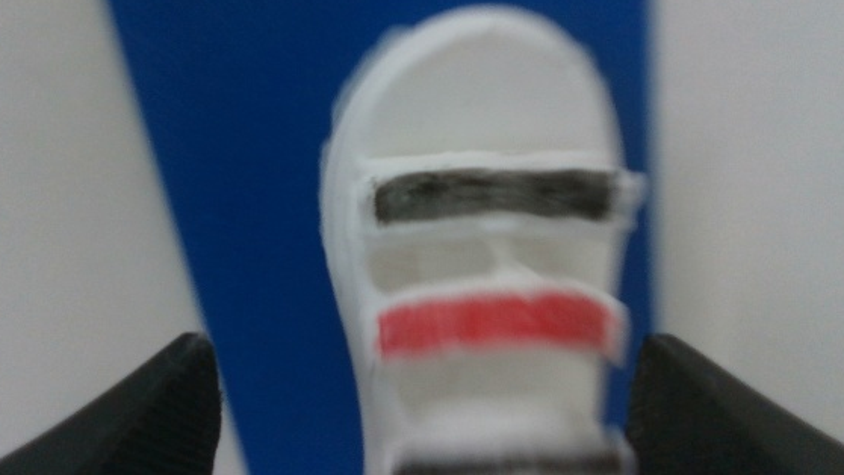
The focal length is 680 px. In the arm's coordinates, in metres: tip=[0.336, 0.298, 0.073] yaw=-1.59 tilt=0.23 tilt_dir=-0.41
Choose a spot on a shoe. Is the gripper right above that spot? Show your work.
Shoe: at (487, 235)
Going straight down, the gripper lands at: (413, 344)
Gap right in the picture ≈ 0.018 m
Gap up in the picture ≈ 0.020 m
Picture right, in the arm's axes = (cos(yaw), sin(yaw)) = (cos(-1.59), sin(-1.59)) = (-0.019, -1.000)
Picture up, in the arm's axes = (-sin(yaw), cos(yaw)) = (1.000, -0.019)
Move = gap right * picture right + gap up * picture up = 0.018 * (-0.019, -1.000) + 0.020 * (1.000, -0.019) = (0.020, -0.018) m
Goal = tip + move = (0.336, 0.298) + (0.020, -0.018) = (0.356, 0.280) m
Length of the move = sqrt(0.020^2 + (-0.018)^2) = 0.027 m
Lined up (within 0.02 m)? 0.027 >= 0.02, so no
